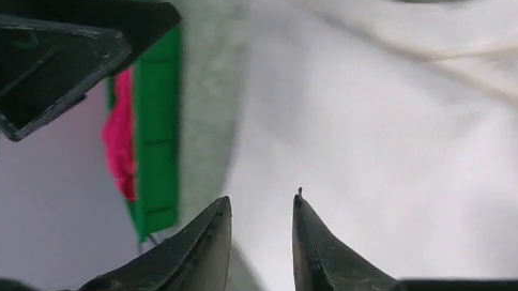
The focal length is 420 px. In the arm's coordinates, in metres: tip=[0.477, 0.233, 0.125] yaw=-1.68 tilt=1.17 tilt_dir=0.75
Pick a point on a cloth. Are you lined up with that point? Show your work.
Cloth: at (440, 129)
Going straight down, the gripper lands at: (468, 166)
Gap right in the picture ≈ -0.019 m
Gap up in the picture ≈ 0.015 m
Picture right, in the arm's axes = (cos(yaw), sin(yaw)) = (cos(-1.68), sin(-1.68)) = (-0.109, -0.994)
Picture up, in the arm's axes = (-sin(yaw), cos(yaw)) = (0.994, -0.109)
Move = gap right · picture right + gap up · picture up = -0.019 · (-0.109, -0.994) + 0.015 · (0.994, -0.109) = (0.017, 0.017) m
New position = tip + move = (0.477, 0.233) + (0.017, 0.017) = (0.494, 0.250) m
Distance to move = √(0.017² + 0.017²) = 0.024 m
Lined up (within 0.02 m)? 0.024 ≥ 0.02, so no
